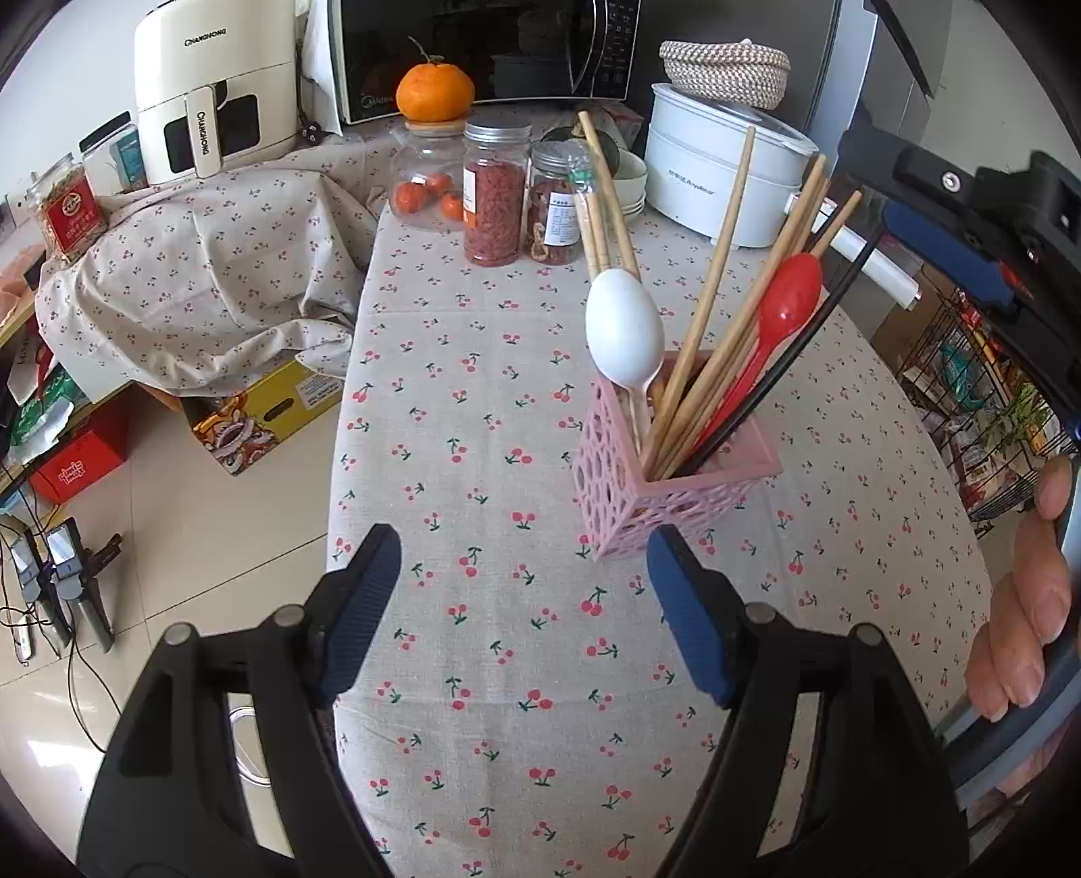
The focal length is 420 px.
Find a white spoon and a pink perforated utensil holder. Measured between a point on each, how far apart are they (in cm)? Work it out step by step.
White spoon: at (625, 330), depth ≈ 16.7 cm
Pink perforated utensil holder: at (621, 504), depth ≈ 17.9 cm
Gap in the image plane ≈ 7.5 cm
Depth gap = 17.9 − 16.7 = 1.2 cm
Distance = √(gap in the image plane² + depth gap²) = √(7.5² + 1.2²) = 7.6 cm
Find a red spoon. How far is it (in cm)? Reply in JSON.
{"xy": [790, 300], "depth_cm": 14.9}
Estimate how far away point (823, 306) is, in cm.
14.7
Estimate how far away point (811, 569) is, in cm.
22.9
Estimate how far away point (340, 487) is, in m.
0.252
